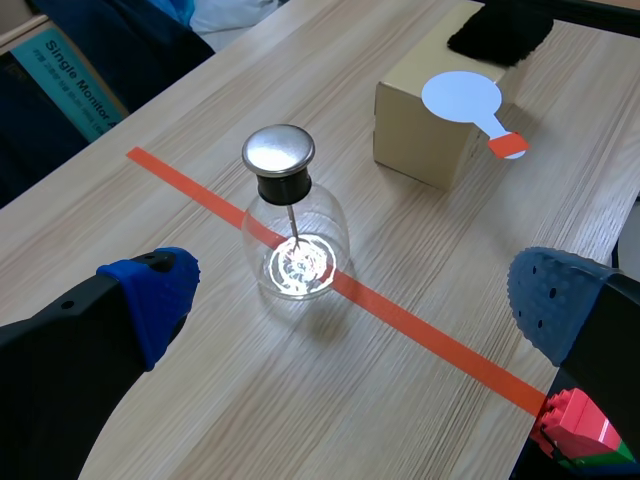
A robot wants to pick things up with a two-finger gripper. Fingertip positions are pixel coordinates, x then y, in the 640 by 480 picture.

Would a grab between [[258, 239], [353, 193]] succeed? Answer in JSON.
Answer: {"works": false, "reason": "slips"}

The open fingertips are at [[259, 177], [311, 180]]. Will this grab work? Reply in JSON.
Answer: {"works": false, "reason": "too_narrow"}

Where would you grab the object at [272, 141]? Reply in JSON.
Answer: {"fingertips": [[238, 188], [331, 165]]}

